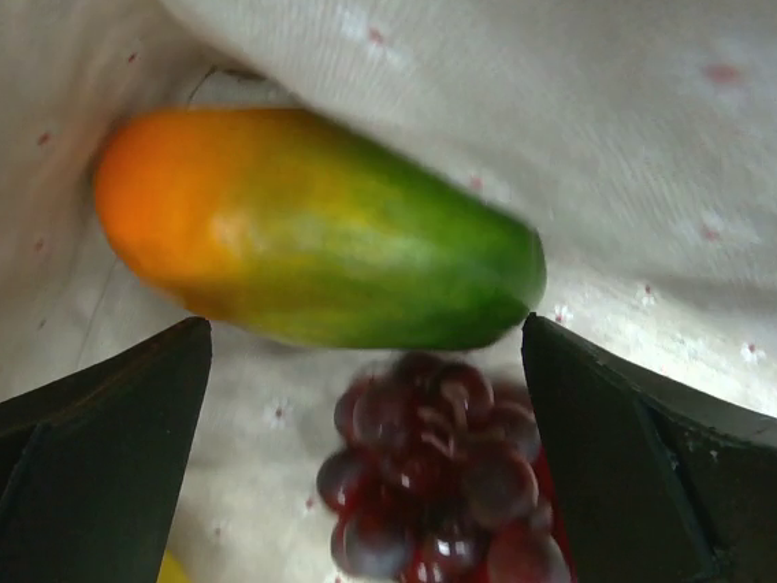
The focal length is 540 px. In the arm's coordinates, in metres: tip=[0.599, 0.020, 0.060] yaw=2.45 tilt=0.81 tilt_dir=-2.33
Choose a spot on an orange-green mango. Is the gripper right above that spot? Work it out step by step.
Orange-green mango: pixel (318, 234)
Spot straight below the gripper: (364, 327)
Offset right in the picture: about -0.012 m
Offset up in the picture: about 0.027 m
Picture right, in the arm's axes = (cos(yaw), sin(yaw)) = (cos(2.45), sin(2.45)) = (-0.770, 0.638)
Picture up, in the arm's axes = (-sin(yaw), cos(yaw)) = (-0.638, -0.770)
Move = offset right * picture right + offset up * picture up = -0.012 * (-0.770, 0.638) + 0.027 * (-0.638, -0.770) = (-0.008, -0.028) m
New position = tip + move = (0.599, 0.020) + (-0.008, -0.028) = (0.591, -0.008) m
Length of the move = sqrt((-0.008)^2 + (-0.028)^2) = 0.029 m
Lined up (within 0.02 m)? 0.029 >= 0.02, so no
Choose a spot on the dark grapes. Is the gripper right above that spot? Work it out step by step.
Dark grapes: pixel (448, 487)
Spot straight below the gripper: (364, 327)
Offset right in the picture: about 0.023 m
Offset up in the picture: about -0.046 m
Picture right, in the arm's axes = (cos(yaw), sin(yaw)) = (cos(2.45), sin(2.45)) = (-0.770, 0.638)
Picture up, in the arm's axes = (-sin(yaw), cos(yaw)) = (-0.638, -0.770)
Move = offset right * picture right + offset up * picture up = 0.023 * (-0.770, 0.638) + (-0.046) * (-0.638, -0.770) = (0.012, 0.050) m
New position = tip + move = (0.599, 0.020) + (0.012, 0.050) = (0.611, 0.070) m
Length of the move = sqrt(0.012^2 + 0.050^2) = 0.051 m
Lined up (within 0.02 m)? 0.051 >= 0.02, so no
